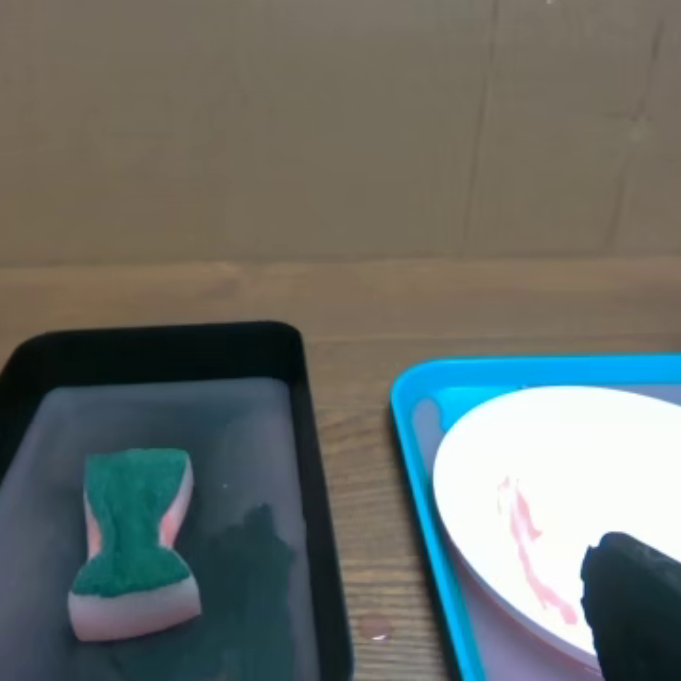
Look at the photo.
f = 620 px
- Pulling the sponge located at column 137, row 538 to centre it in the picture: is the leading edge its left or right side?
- Right
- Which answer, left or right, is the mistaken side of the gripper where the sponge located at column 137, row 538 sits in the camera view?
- Right
